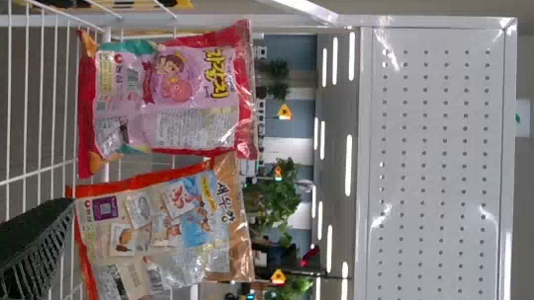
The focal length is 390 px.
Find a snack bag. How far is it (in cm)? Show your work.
Pixel: (155, 233)
Edges: (79, 252), (245, 215)
Span in pixels = √((245 - 79)² + (252 - 215)²) = 170 px
True span ≈ 20.9 cm
Depth = focal length × true span / span in pixels = 390 × 20.9 / 170 = 47.9 cm
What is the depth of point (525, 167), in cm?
224.7
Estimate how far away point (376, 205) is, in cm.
50.1
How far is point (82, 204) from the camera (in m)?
0.467
